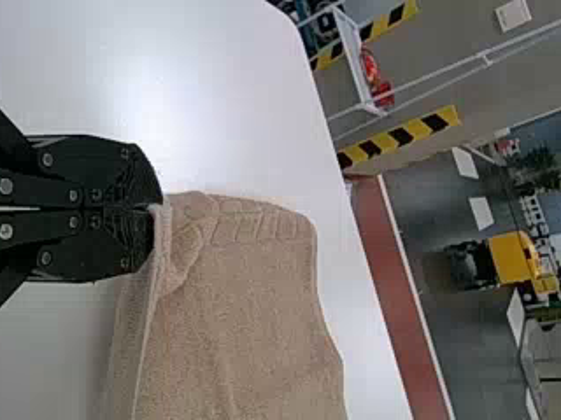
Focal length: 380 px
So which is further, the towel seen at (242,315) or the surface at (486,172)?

surface at (486,172)

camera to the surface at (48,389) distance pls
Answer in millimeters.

219

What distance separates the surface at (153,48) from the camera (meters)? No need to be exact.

0.36

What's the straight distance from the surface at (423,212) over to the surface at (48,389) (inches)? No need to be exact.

154

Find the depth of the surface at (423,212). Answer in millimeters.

3792

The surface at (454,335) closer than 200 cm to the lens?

no

